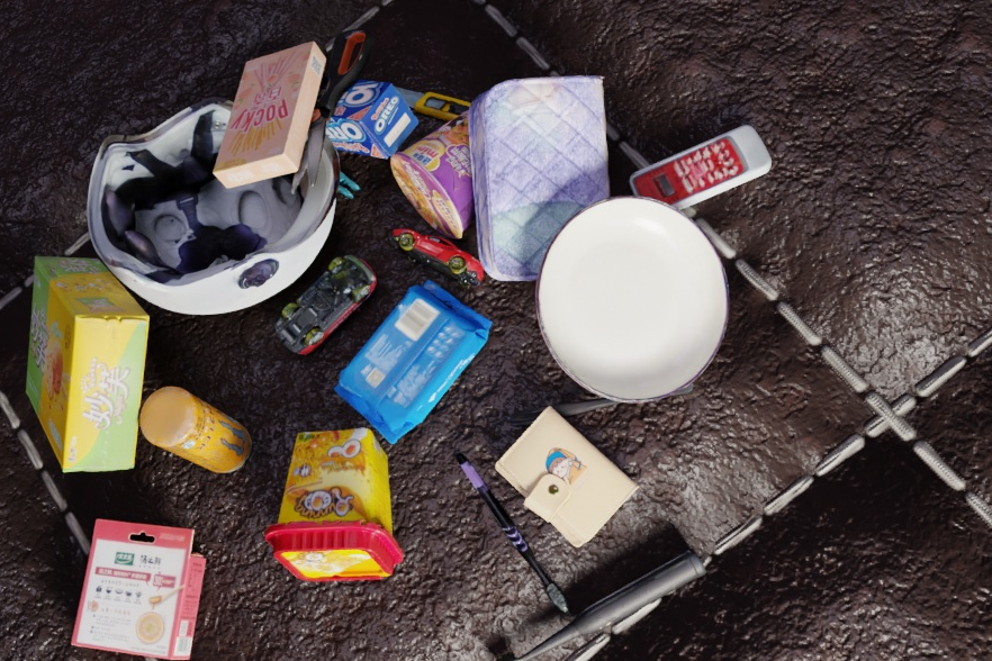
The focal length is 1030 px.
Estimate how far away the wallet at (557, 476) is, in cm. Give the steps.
Opposite edges: (517, 439), (607, 522)
Real size ≈ 11.7 cm
Size in the image = √((607 − 517)² + (522 − 439)²) = 122 px
Depth = focal length × real size / size in the image = 1030 × 11.7 / 122 = 98.8 cm
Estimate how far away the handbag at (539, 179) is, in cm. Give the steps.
Opposite edges: (534, 77), (534, 280)
Real size ≈ 19.7 cm
Size in the image = 280 − 77 = 203 px
Depth = focal length × real size / size in the image = 1030 × 19.7 / 203 = 100.0 cm
